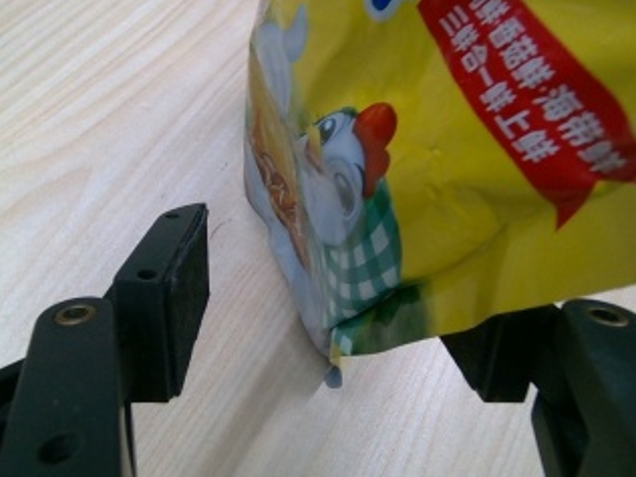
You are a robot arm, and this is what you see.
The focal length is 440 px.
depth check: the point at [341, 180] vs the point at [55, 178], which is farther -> The point at [55, 178], it's more distant.
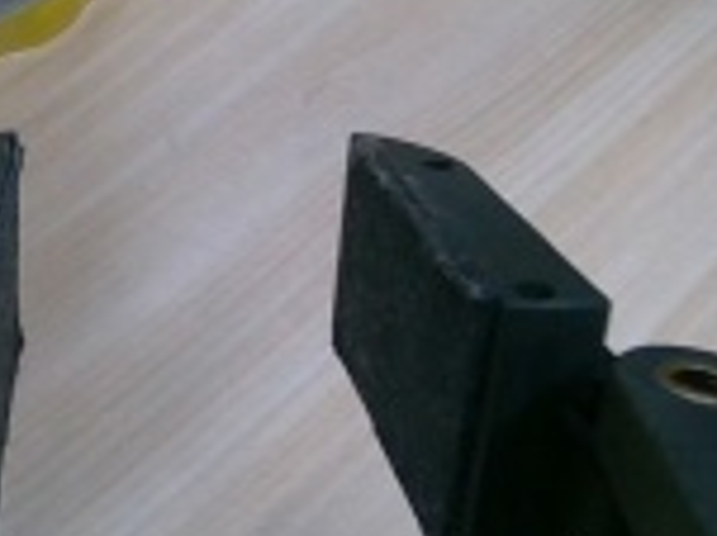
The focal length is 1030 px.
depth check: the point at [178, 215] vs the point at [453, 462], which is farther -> The point at [178, 215], it's more distant.
